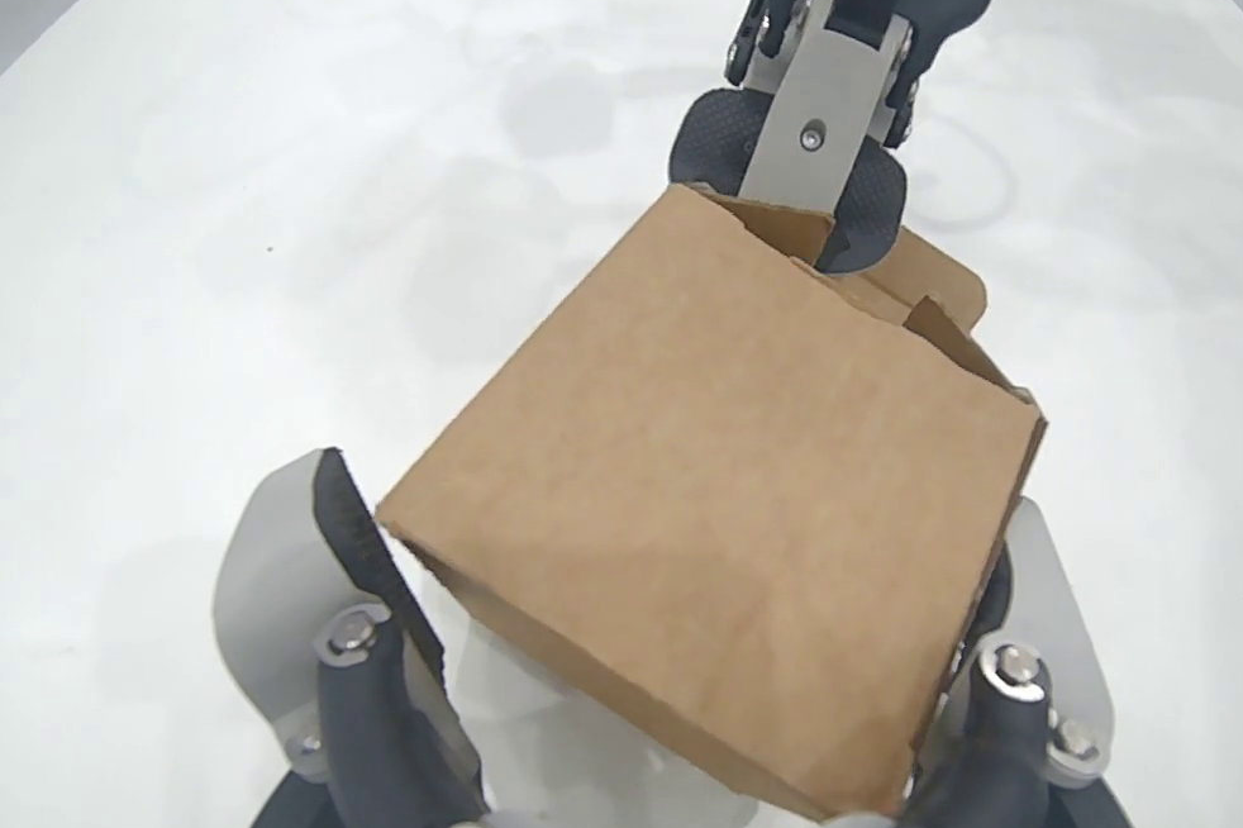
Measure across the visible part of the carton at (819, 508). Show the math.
Actual size: about 8.1 cm
Endpoints: (536, 330), (975, 607)
Size in the image = sqrt((975 - 536)^2 + (607 - 330)^2) = 519 px
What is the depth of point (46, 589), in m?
0.135
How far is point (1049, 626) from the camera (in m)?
0.089
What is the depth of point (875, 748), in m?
0.082
